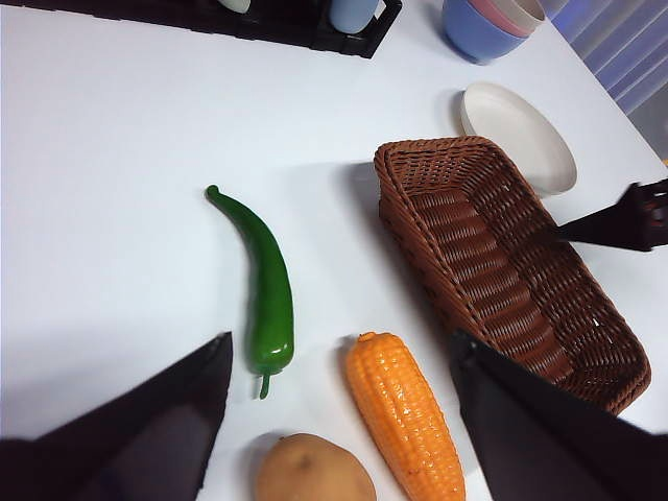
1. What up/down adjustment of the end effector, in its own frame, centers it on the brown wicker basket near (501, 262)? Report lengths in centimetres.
down by 11.9cm
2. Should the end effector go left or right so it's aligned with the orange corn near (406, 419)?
right
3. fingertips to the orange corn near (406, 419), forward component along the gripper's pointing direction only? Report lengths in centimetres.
about 14.4cm
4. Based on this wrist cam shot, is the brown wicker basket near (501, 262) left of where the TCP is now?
no
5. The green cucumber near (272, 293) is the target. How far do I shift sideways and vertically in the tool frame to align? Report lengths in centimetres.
left by 5.1cm, down by 8.0cm
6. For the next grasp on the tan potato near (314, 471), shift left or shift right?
left
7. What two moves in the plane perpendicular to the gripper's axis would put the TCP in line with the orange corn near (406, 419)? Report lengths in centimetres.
right by 4.3cm, down by 14.5cm
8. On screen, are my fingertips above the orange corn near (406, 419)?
yes
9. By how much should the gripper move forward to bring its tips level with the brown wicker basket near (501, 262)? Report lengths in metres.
about 0.361m
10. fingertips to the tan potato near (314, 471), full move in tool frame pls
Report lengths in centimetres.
left by 1.5cm, down by 13.5cm, forward by 8.9cm
